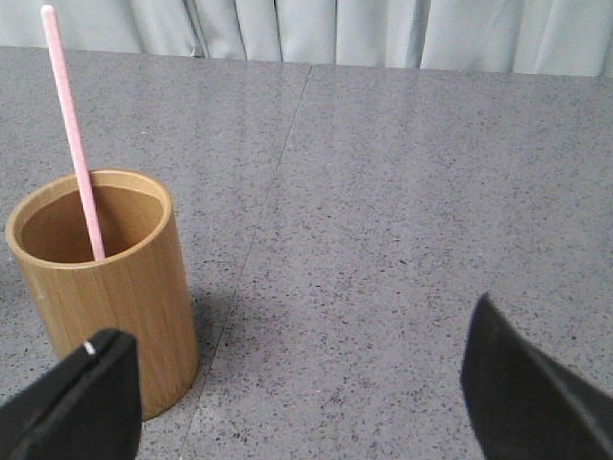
**Question:** how far away is the bamboo holder at (121, 294) from the camera in this shot
I need it in centimetres.
**Answer:** The depth is 27.4 cm.

**Question:** Depth reading at the surface at (299, 278) (centimetres)?
**Answer:** Somewhere near 43.2 cm.

**Question:** depth of the surface at (580, 374)
I need it in centimetres.
**Answer:** About 36.8 cm from the camera.

